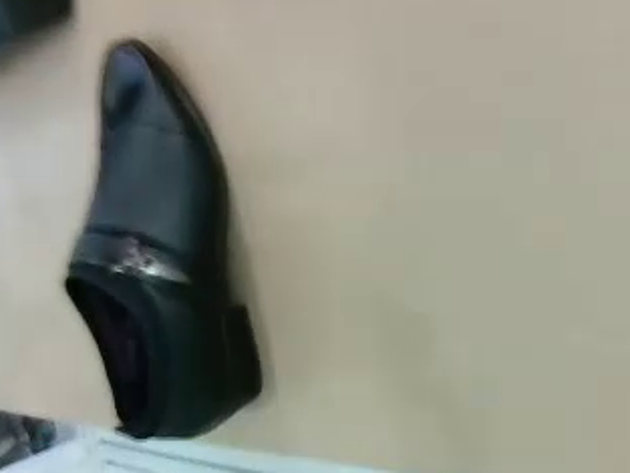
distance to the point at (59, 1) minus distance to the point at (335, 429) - 0.096 metres
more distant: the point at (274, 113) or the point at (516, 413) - the point at (274, 113)
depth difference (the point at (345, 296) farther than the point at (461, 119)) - 0.073 metres
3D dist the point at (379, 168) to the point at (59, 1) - 0.335 metres
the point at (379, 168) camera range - 0.405 metres
